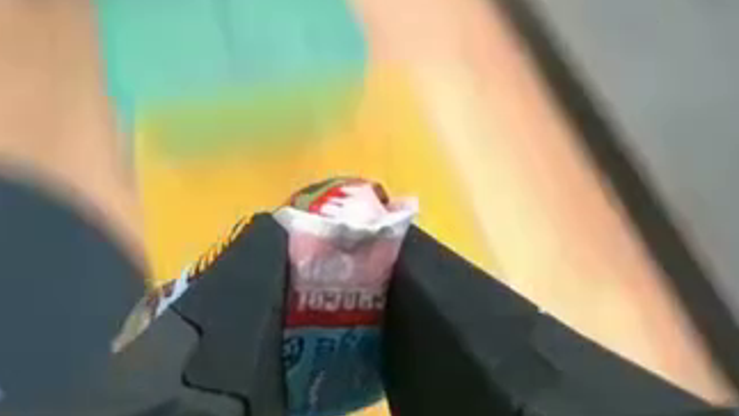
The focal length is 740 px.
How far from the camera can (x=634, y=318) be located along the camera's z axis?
50.6 centimetres

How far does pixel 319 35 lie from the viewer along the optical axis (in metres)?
0.623

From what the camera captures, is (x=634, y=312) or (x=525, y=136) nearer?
(x=634, y=312)

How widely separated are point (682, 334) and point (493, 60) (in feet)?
0.826

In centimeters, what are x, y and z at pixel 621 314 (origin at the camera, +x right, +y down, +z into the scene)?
(15.6, 6.5, 50.7)

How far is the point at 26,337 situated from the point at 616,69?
66.08 inches

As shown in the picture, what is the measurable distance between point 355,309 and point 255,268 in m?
0.015

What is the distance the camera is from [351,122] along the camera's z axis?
1.797 ft

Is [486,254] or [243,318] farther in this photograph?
[486,254]

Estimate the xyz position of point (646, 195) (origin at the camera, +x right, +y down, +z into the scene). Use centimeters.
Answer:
(18.4, -1.0, 53.8)

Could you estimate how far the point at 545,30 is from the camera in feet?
2.056

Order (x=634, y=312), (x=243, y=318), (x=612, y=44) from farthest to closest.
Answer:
1. (x=612, y=44)
2. (x=634, y=312)
3. (x=243, y=318)

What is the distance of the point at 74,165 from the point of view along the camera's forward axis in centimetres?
52.7

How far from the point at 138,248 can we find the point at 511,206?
0.262 meters

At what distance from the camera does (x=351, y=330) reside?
0.095 meters

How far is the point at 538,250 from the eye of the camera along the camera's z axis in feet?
1.731

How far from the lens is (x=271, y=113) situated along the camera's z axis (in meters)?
0.510
